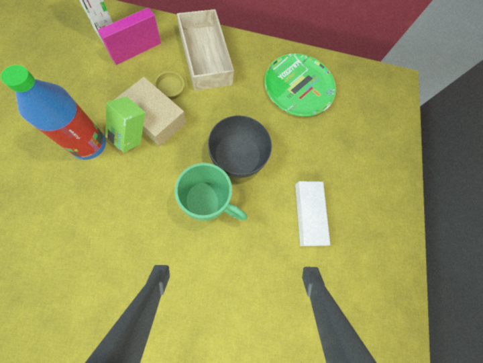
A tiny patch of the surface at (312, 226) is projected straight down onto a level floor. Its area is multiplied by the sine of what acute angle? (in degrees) 90
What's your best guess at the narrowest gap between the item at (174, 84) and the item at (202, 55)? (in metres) 0.018
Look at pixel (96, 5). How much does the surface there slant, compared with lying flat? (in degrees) 90
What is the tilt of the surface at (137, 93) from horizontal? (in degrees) 0
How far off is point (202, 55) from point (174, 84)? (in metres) 0.099
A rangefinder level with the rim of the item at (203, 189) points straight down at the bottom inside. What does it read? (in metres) 0.075
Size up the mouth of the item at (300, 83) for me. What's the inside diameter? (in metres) 0.156
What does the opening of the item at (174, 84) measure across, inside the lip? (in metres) 0.054
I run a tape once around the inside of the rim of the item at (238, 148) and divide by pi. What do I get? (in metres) 0.116
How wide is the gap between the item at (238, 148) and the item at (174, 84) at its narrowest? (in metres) 0.119
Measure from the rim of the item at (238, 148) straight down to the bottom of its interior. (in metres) 0.050
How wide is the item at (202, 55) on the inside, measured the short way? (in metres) 0.078
